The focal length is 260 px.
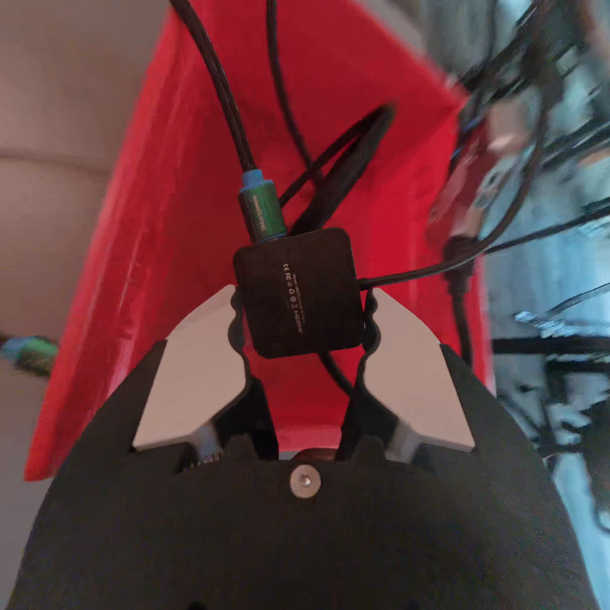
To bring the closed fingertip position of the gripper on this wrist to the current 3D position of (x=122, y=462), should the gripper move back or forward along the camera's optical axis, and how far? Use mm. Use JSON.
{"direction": "back", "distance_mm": 89}

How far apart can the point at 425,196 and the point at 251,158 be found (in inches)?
7.11

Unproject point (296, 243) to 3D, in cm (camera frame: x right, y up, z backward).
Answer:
(-0.4, 3.0, -12.3)

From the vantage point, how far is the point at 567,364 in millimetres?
1829

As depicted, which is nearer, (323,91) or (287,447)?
(287,447)

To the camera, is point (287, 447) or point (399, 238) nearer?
point (287, 447)

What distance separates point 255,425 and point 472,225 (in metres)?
0.154

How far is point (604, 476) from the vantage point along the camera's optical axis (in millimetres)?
1102

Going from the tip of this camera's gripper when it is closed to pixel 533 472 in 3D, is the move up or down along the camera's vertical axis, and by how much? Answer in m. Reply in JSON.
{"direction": "down", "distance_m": 0.044}

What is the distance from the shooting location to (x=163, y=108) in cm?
10.9

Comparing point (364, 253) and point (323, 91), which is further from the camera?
point (364, 253)

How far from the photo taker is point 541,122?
11.6 cm

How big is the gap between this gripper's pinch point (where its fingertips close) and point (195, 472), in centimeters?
10.5

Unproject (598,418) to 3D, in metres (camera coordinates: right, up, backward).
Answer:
(1.373, -0.532, -1.196)

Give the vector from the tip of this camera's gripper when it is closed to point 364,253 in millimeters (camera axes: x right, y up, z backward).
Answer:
(64, 47, -131)

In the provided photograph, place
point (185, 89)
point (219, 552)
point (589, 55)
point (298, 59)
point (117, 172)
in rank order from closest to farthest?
1. point (219, 552)
2. point (117, 172)
3. point (185, 89)
4. point (298, 59)
5. point (589, 55)

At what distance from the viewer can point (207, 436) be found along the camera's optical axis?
0.209 feet

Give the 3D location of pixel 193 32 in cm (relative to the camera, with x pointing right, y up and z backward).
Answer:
(-4.5, 11.1, -10.4)

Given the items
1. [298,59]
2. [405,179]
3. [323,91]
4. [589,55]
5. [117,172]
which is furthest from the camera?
[589,55]

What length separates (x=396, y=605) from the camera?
3.7 cm

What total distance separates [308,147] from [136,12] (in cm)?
16.7

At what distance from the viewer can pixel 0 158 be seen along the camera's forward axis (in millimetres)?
151

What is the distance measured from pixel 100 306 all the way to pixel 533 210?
3169 millimetres

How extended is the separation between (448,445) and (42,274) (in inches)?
8.50

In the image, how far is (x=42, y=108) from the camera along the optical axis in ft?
0.541

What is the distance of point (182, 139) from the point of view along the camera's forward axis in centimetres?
14.7

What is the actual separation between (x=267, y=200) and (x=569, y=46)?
7.512 ft
